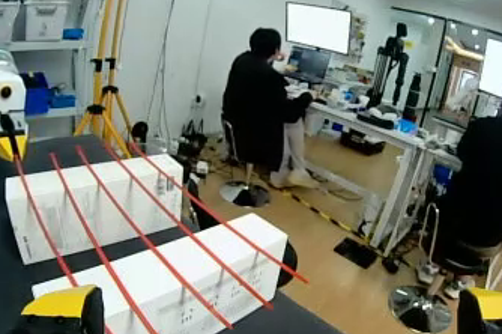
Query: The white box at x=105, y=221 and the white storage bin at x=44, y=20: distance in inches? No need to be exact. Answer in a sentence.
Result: Going straight from the white box at x=105, y=221 to the white storage bin at x=44, y=20 covers 63 in.
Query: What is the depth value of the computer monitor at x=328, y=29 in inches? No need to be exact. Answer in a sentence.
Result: The camera is separated from the computer monitor at x=328, y=29 by 91 in.
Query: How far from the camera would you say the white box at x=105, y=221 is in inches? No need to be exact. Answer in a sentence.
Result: Along the camera's viewing axis, the white box at x=105, y=221 is 16 in out.
